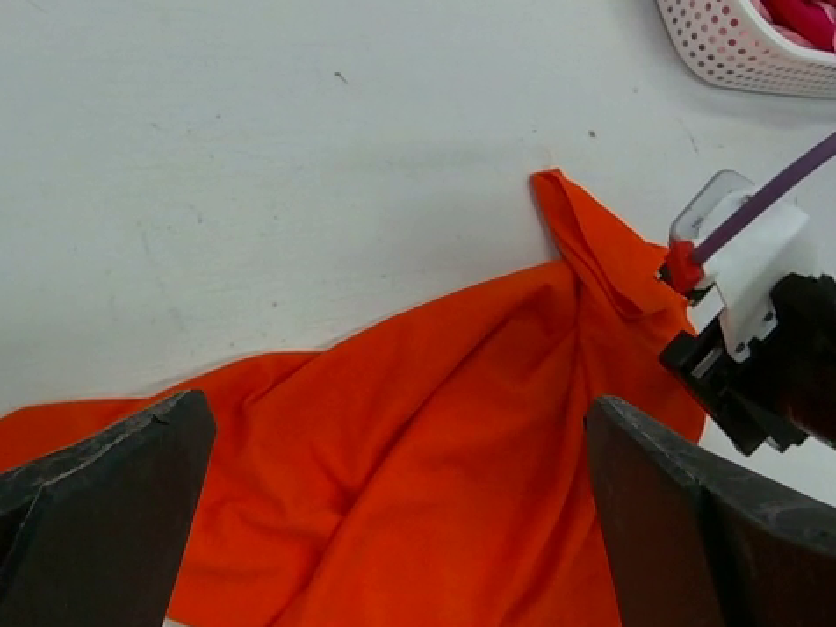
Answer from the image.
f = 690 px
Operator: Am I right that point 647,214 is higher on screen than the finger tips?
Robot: yes
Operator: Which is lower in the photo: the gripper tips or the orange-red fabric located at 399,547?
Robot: the orange-red fabric located at 399,547
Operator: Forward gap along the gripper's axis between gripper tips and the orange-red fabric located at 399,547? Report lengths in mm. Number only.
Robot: 63
